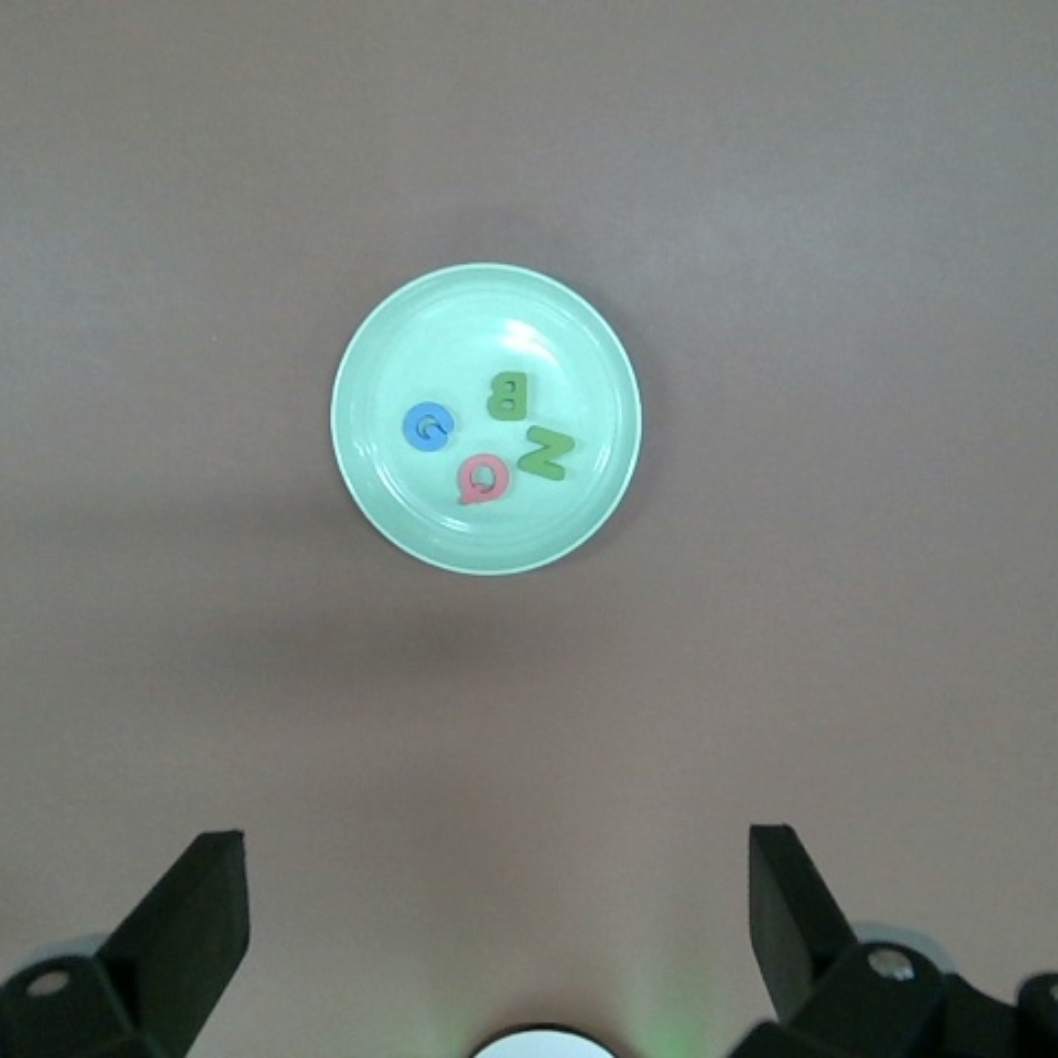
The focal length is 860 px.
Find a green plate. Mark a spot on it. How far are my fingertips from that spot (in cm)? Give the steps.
Where the fingertips would meet: at (497, 843), depth: about 16.4 cm
Green plate: at (488, 406), depth: about 56.3 cm
Ahead = object depth - fingertip depth = 56.3 - 16.4 = 39.9 cm
Right of the fingertips: about -3.2 cm
Down from the fingertips: about -14.3 cm
Straight-line distance = sqrt(ahead^2 + right^2 + down^2) = sqrt(39.9^2 + (-3.2)^2 + (-14.3)^2) = 42.5 cm
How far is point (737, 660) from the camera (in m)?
0.598
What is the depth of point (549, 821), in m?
0.626
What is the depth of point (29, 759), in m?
0.627
